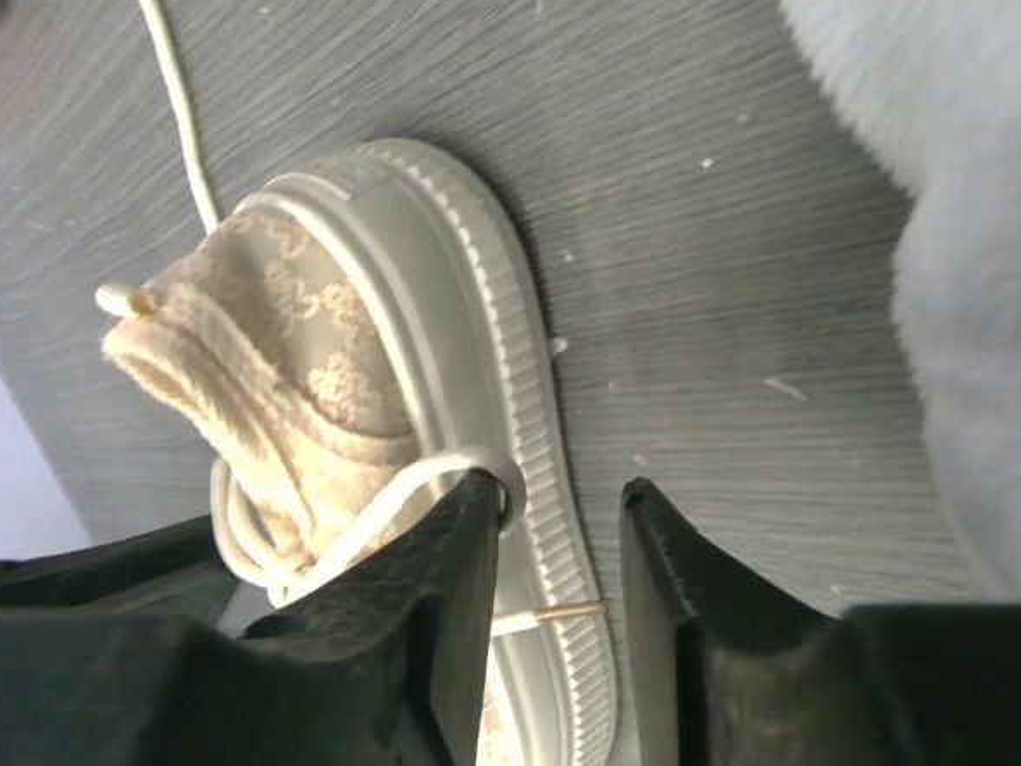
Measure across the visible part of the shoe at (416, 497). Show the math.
Physical span ≈ 9.3 cm
Opposite edges: (264, 585), (558, 415)
Apparent span = √((558 − 264)² + (585 − 415)²) = 340 px
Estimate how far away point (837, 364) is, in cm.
15.2
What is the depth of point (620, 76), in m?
0.155
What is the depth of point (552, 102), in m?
0.168
